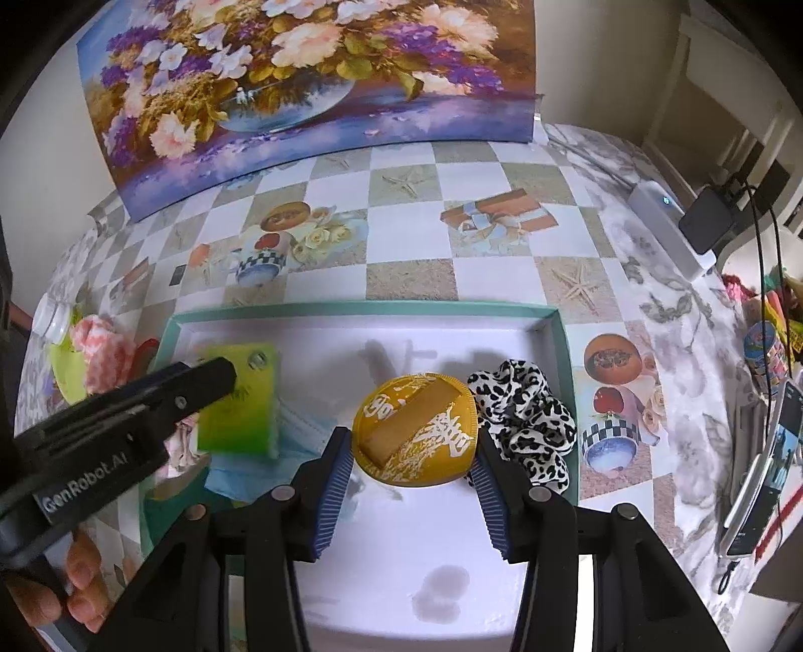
proximity winner the black-and-white scrunchie vs the teal-rimmed white tray: The black-and-white scrunchie
real distance the round yellow puff @ (414,434) to the teal-rimmed white tray @ (362,309): 0.105m
the round yellow puff_width: 0.049m
